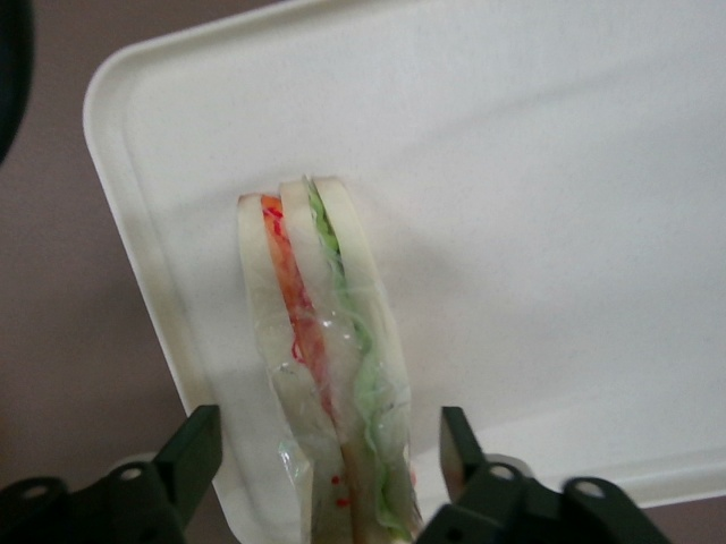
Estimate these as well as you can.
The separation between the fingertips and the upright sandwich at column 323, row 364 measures 3 cm.
